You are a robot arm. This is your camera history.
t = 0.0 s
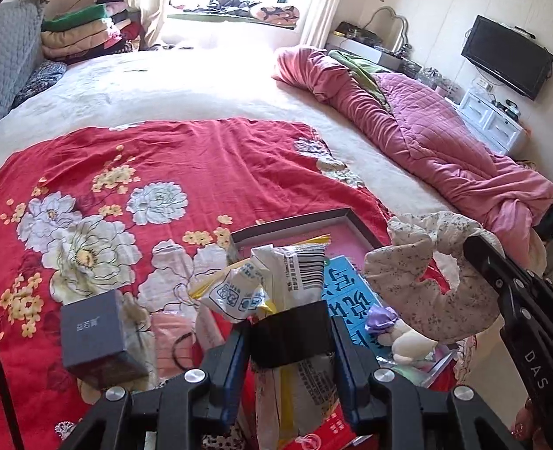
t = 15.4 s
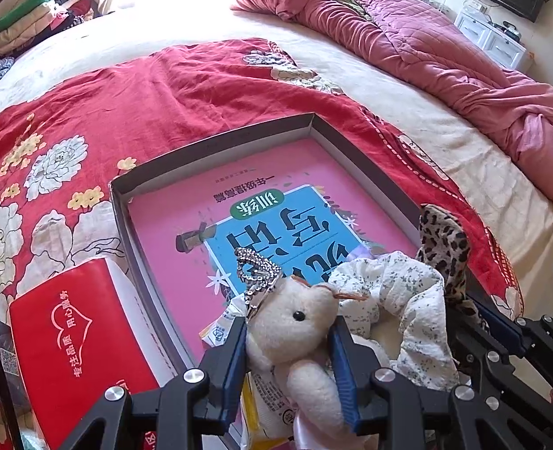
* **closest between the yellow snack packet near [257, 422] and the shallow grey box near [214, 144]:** The yellow snack packet
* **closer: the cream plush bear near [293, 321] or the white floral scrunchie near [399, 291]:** The cream plush bear
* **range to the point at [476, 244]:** 23.8 centimetres
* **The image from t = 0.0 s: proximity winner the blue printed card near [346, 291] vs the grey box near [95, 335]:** The grey box
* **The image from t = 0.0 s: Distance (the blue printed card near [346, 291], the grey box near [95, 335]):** 32.4 centimetres
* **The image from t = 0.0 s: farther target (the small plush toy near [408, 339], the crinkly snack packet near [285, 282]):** The small plush toy
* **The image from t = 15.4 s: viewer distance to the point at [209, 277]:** 19.4 centimetres
